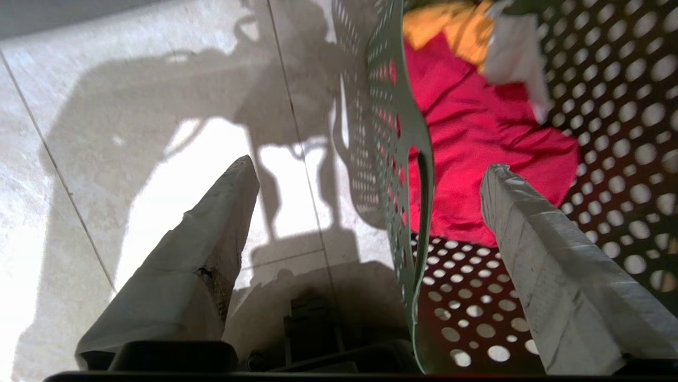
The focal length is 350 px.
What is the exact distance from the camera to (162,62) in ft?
1.63

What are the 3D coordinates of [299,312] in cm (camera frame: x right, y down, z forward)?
(-7.0, 20.7, 60.1)

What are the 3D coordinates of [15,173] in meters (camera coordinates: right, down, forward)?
(-0.466, -0.028, 0.496)

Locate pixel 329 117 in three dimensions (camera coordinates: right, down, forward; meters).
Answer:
(-0.016, -0.124, 0.570)

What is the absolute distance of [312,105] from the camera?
1.839ft

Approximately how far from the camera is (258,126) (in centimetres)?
55.0

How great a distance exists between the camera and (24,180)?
500mm

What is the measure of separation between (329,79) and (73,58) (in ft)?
1.18

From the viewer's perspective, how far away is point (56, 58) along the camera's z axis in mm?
468

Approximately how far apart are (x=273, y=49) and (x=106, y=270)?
1.463ft

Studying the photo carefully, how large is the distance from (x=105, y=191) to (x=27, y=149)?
0.364 feet

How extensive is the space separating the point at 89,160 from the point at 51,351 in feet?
1.04

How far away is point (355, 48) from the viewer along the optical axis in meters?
0.55

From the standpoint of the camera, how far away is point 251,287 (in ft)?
2.02

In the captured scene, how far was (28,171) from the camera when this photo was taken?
0.50 metres

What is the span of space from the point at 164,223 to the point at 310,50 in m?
0.36

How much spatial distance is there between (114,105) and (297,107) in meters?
0.27

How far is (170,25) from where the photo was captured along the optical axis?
486mm
